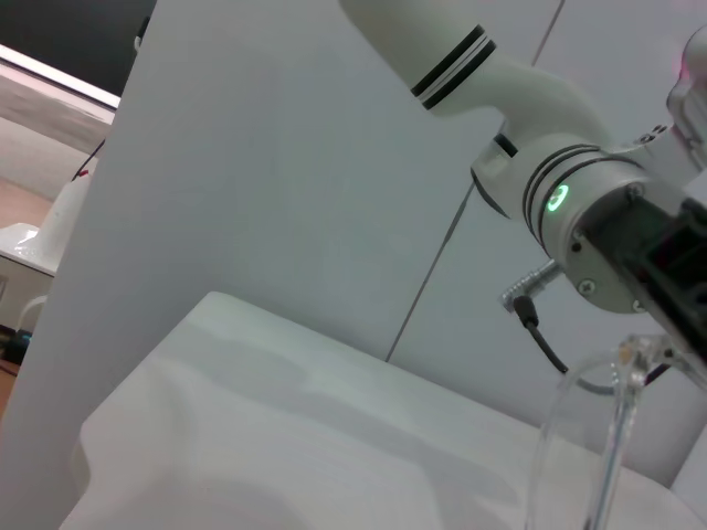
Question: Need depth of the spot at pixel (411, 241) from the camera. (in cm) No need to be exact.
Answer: 76

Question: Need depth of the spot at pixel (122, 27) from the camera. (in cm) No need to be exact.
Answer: 488

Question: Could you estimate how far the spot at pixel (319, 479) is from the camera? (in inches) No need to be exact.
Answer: 17

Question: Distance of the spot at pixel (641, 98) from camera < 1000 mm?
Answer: Yes.

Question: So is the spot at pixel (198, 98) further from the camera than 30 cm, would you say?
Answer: Yes.

